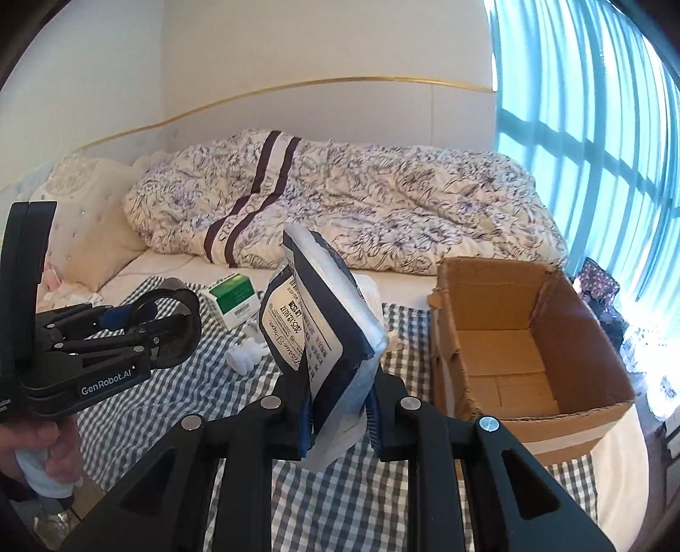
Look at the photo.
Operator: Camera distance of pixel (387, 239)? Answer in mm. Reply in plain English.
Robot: The z-distance from the camera to pixel (387, 239) is 590 mm.
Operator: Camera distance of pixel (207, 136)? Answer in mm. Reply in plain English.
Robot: The z-distance from the camera to pixel (207, 136) is 1252 mm.
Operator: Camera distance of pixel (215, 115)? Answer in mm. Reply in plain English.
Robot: The z-distance from the camera to pixel (215, 115) is 1174 mm.
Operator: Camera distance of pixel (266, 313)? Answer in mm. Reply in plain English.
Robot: The z-distance from the camera to pixel (266, 313) is 152 mm.
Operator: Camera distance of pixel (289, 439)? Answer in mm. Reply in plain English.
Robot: The z-distance from the camera to pixel (289, 439) is 64 mm.
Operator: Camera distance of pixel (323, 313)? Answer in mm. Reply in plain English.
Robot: The z-distance from the camera to pixel (323, 313) is 83 mm.
